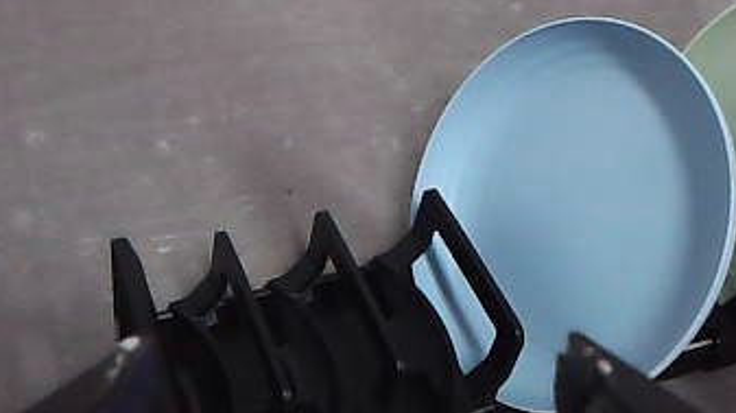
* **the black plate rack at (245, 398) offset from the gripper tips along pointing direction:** 30.8 cm
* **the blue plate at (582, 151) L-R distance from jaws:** 11.9 cm to the right
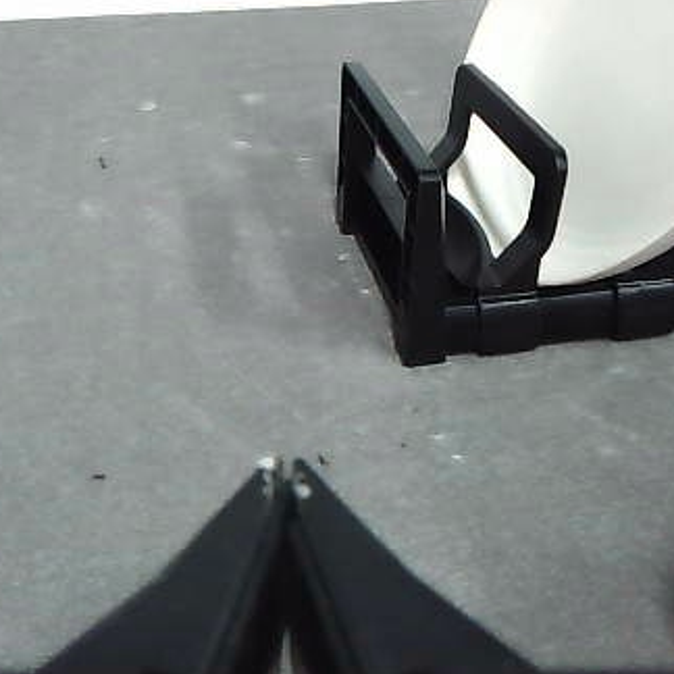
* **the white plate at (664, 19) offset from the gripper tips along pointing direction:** 28.5 cm
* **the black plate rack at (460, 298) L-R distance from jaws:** 6.8 cm to the right
